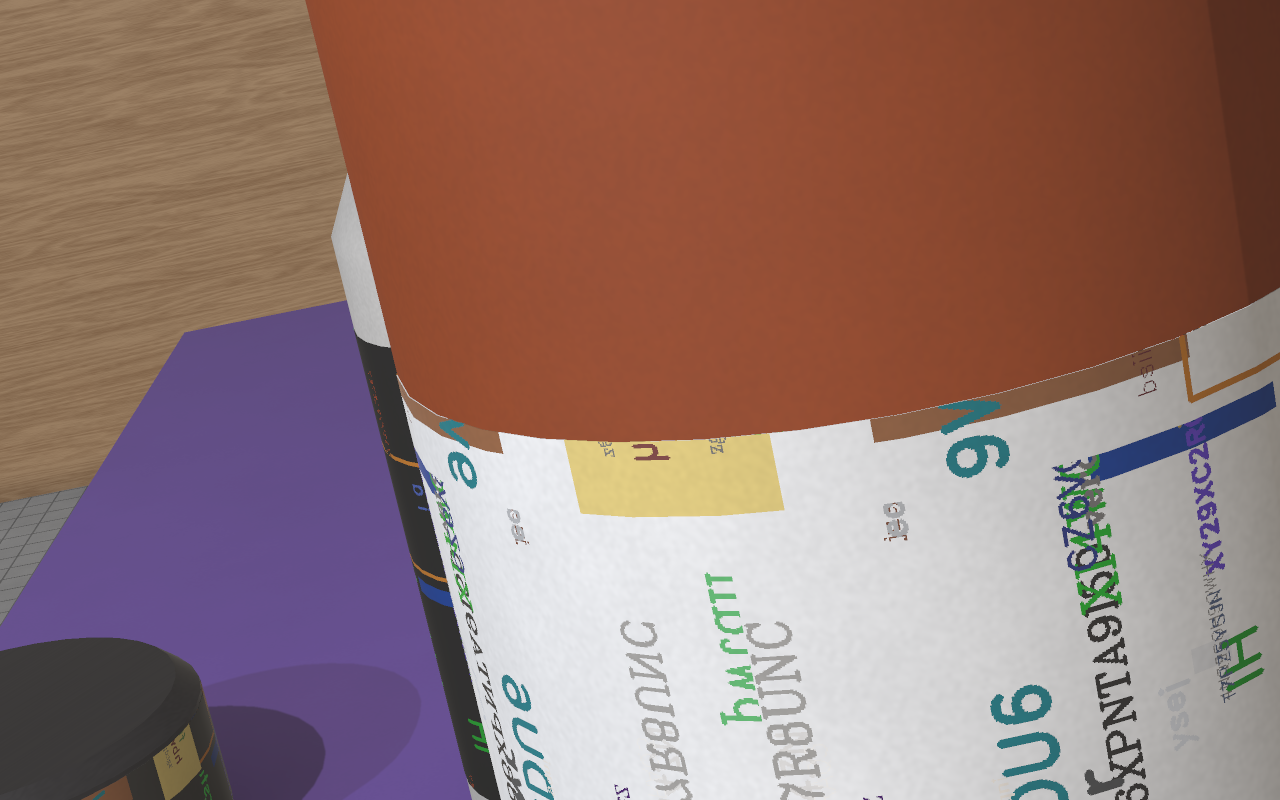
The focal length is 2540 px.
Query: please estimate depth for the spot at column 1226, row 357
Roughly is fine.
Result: The spot at column 1226, row 357 lies at roughly 20 centimeters from the camera.
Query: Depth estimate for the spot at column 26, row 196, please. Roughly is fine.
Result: The distance from the camera to the spot at column 26, row 196 comes out to 290 centimeters.
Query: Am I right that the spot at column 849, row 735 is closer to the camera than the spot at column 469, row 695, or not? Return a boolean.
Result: true
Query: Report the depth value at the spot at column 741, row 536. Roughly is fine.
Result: Looking through the camera, the spot at column 741, row 536 is about 20 centimeters away.
